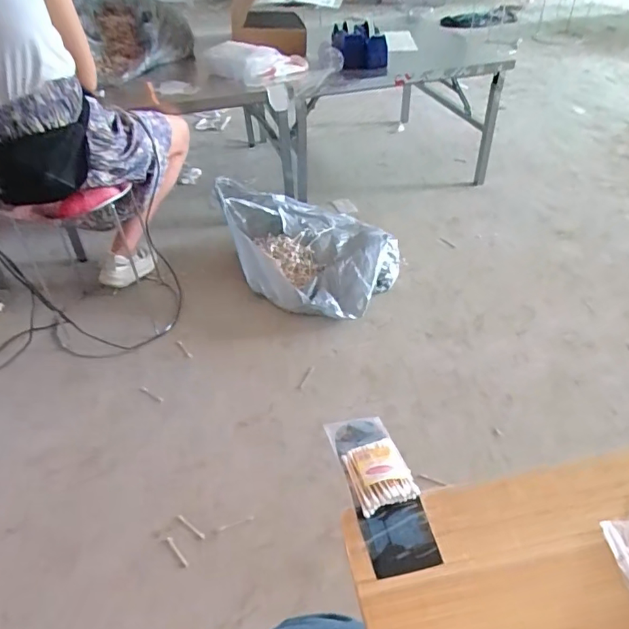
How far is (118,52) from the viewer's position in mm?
1693

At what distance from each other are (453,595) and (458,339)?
1.01 metres

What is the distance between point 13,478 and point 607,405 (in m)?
1.34

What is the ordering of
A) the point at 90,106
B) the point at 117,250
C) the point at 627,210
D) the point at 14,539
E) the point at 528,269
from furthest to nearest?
1. the point at 627,210
2. the point at 528,269
3. the point at 117,250
4. the point at 90,106
5. the point at 14,539

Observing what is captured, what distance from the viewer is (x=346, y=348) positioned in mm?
1357

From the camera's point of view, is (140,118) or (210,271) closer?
(140,118)

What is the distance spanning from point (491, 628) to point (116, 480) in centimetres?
88.7

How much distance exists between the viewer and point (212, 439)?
3.810 ft

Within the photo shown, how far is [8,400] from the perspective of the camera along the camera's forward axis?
4.091 feet

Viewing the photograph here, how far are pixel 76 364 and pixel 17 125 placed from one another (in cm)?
61.6

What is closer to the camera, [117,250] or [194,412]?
[194,412]

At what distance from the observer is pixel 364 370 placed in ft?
4.22

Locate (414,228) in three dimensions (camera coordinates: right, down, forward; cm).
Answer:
(35.2, -30.1, 176.4)

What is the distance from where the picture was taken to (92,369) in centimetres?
131.1

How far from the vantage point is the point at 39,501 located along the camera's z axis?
104.7 centimetres

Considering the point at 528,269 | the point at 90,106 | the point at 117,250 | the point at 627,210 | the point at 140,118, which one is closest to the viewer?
the point at 90,106

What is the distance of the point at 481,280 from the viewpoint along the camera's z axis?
5.287 ft

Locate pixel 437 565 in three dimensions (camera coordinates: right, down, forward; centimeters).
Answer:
(10.5, 21.5, 43.0)

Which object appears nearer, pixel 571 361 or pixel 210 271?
pixel 571 361

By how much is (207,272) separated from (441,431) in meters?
0.94

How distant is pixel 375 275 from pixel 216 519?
79.9 cm

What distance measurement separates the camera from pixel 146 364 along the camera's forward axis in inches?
52.17

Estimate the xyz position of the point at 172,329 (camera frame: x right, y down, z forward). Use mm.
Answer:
(-394, 41, 1403)
